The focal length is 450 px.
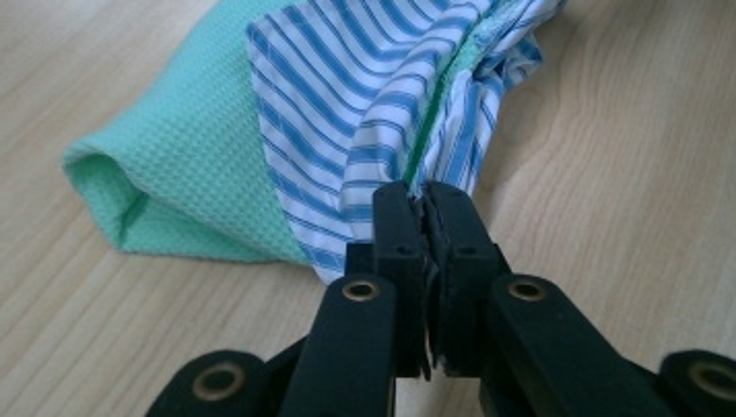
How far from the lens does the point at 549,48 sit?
0.165 meters

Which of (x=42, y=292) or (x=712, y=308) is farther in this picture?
(x=42, y=292)

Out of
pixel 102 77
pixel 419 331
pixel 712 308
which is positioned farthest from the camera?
pixel 102 77

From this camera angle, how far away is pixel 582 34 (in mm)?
166

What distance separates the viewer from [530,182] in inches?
5.63

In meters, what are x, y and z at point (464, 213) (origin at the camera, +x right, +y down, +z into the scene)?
(0.019, 0.001, 0.088)

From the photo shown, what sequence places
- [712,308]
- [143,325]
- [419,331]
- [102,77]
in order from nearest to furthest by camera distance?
[419,331] → [712,308] → [143,325] → [102,77]

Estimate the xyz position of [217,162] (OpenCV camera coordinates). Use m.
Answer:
(-0.045, -0.014, 0.135)

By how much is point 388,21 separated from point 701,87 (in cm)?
11.0

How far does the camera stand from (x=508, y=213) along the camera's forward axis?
139 mm

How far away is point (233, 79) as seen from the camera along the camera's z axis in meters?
0.132

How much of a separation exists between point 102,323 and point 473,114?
133mm

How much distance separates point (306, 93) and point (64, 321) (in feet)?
0.353

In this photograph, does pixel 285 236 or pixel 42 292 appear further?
pixel 42 292

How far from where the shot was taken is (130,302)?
145 mm

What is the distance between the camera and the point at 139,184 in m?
0.132

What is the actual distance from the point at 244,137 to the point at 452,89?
62 mm

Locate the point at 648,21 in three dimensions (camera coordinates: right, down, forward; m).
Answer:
(0.105, -0.070, 0.164)

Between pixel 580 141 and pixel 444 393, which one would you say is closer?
pixel 444 393

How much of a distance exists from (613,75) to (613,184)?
0.146 ft

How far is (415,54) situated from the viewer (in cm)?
13.8

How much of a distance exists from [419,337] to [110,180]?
0.119m

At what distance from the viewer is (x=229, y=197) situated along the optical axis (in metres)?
0.135
